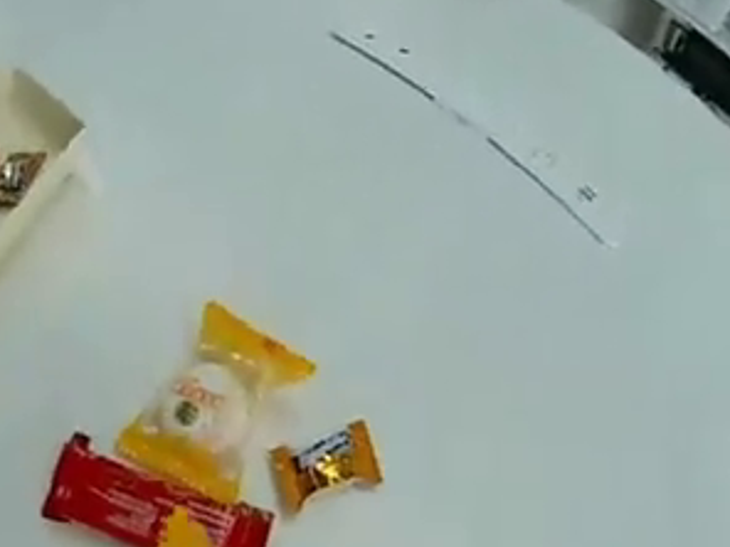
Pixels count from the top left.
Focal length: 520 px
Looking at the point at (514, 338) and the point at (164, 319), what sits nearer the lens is the point at (164, 319).
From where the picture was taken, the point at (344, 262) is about 0.270 meters away.
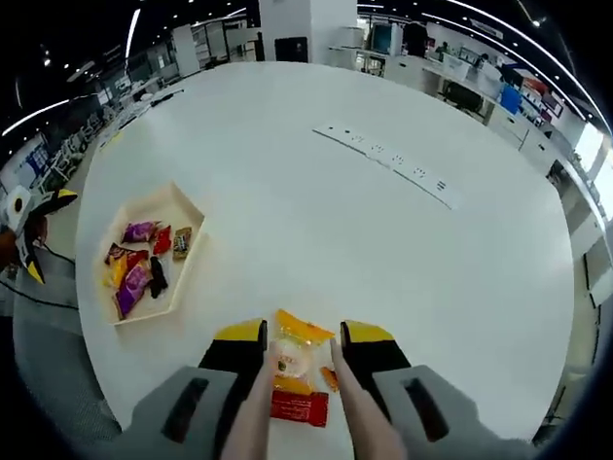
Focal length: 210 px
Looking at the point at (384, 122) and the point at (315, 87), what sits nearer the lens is the point at (384, 122).
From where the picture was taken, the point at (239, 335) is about 0.082 meters away.
